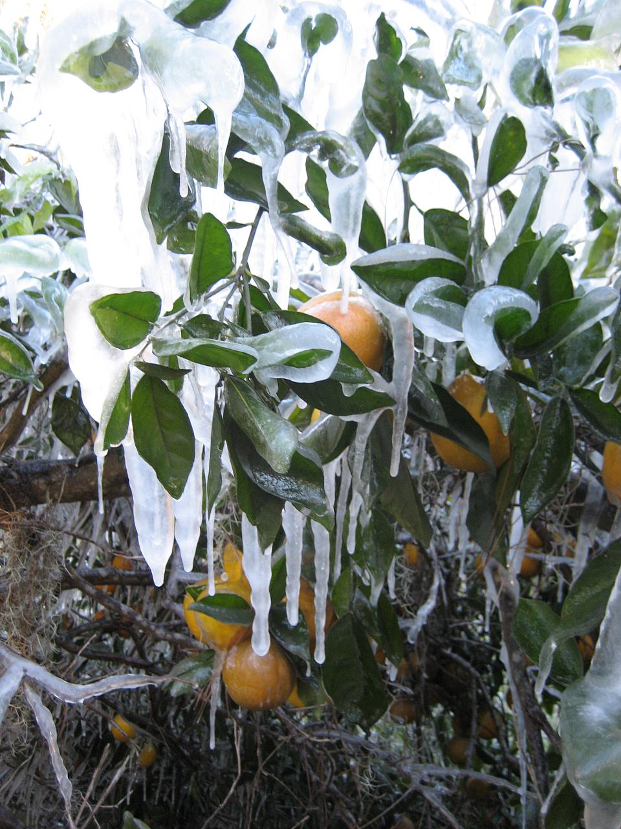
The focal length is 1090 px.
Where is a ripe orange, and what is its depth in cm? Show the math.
Pixel: (484, 420)
Edges: (469, 374), (476, 471)
Size in pixels = sqrt((476 - 469)^2 + (471 - 374)^2) = 97 px
True size: about 7.3 cm
Depth = focal length * true size / size in pixels = 1090 * 7.3 / 97 = 82.0 cm
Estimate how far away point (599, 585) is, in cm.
72.5
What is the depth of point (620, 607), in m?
0.665
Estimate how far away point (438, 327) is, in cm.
67.7
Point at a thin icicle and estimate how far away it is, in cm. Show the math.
Pixel: (257, 583)
Edges: (243, 513), (263, 656)
Size in pixels = sqrt((263 - 243)^2 + (656 - 513)^2) = 144 px
True size: about 10.7 cm
Depth = focal length * true size / size in pixels = 1090 * 10.7 / 144 = 81.0 cm
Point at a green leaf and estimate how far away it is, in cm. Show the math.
Pixel: (548, 458)
Edges: (530, 520), (565, 400)
Size in pixels = sqrt((565 - 530)^2 + (520 - 400)^2) = 125 px
True size: about 8.6 cm
Depth = focal length * true size / size in pixels = 1090 * 8.6 / 125 = 75.0 cm
